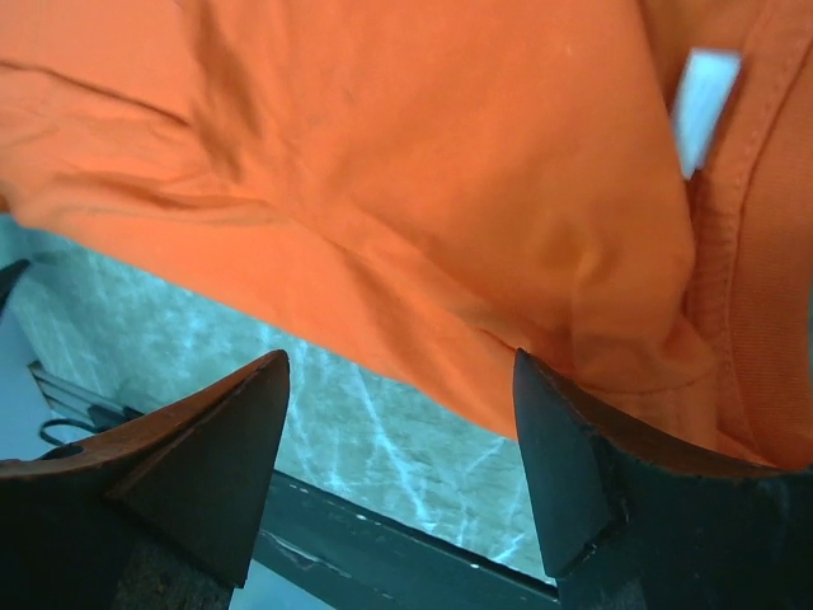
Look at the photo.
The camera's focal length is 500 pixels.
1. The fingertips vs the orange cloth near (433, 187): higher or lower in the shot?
lower
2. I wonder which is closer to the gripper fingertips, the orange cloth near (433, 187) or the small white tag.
orange cloth
